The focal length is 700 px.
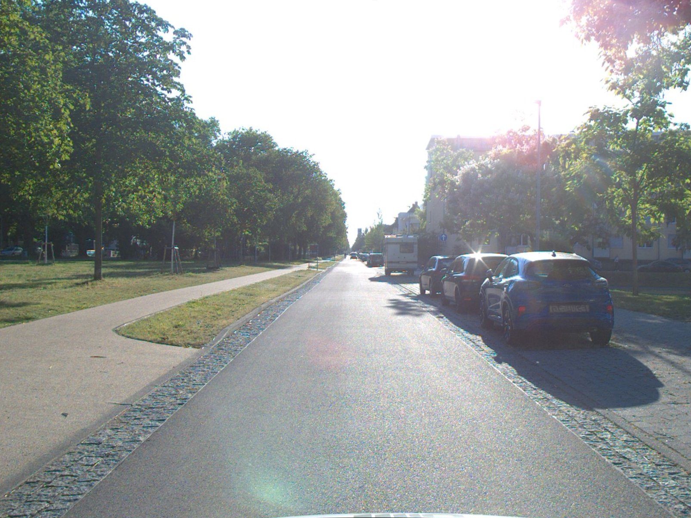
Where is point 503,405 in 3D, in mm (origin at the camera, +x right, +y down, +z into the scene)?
(1644, 1452, 7199)

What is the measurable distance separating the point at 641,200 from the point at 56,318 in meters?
19.1

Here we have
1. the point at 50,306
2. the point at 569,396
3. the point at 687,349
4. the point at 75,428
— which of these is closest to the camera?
the point at 75,428

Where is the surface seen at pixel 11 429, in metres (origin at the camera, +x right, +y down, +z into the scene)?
(-2.86, 1.39, 6.09)

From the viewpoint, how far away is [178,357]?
10.3 m

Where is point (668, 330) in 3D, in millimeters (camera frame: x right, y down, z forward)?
(6115, 1299, 12981)

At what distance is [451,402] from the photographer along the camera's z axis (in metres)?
7.24

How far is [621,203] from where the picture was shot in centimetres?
2424

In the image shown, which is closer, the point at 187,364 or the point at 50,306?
the point at 187,364

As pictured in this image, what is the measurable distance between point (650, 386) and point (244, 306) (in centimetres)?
1189

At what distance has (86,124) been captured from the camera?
21221 mm

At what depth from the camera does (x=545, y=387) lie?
8261 millimetres

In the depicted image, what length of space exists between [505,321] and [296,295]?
45.4 ft

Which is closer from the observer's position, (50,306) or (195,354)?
(195,354)

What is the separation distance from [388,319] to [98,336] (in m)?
6.60

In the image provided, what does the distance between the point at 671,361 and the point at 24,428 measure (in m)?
8.26

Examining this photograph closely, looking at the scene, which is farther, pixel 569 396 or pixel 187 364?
pixel 187 364

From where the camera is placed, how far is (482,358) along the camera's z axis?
10.3m

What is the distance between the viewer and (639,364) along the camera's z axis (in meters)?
9.51

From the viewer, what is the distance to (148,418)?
22.3 feet

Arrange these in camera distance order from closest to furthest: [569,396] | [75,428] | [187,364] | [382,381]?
[75,428] < [569,396] < [382,381] < [187,364]

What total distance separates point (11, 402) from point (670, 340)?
32.6 feet

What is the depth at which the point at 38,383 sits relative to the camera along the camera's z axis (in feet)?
26.0
